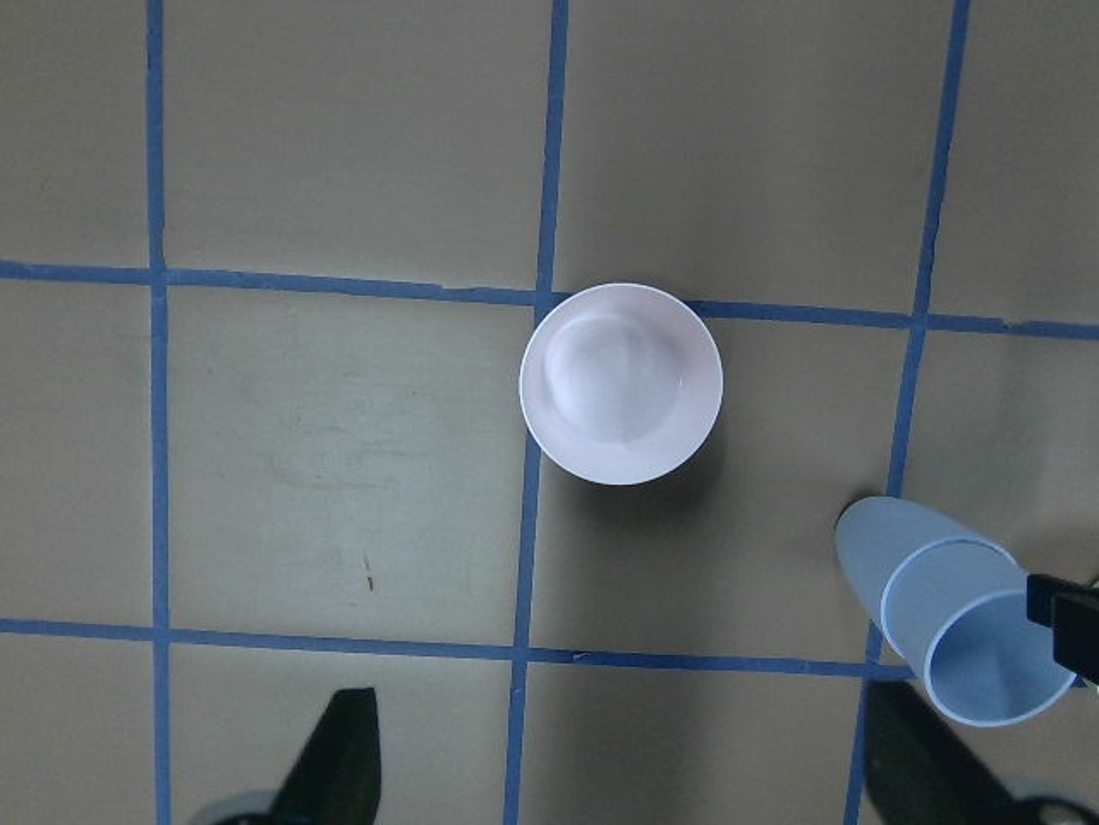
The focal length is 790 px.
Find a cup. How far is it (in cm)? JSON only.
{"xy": [940, 588], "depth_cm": 39.1}
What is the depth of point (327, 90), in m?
0.479
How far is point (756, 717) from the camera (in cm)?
54.7
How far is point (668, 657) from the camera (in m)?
0.539
